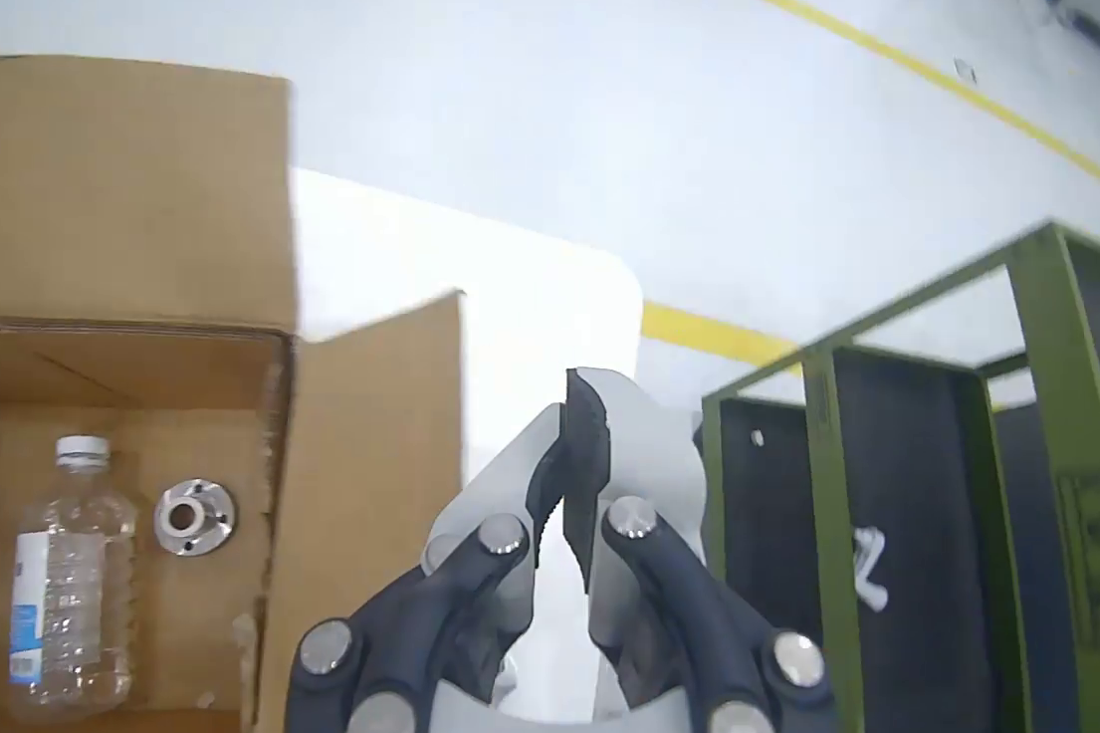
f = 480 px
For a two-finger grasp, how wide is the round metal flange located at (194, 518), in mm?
It's about 55 mm across.
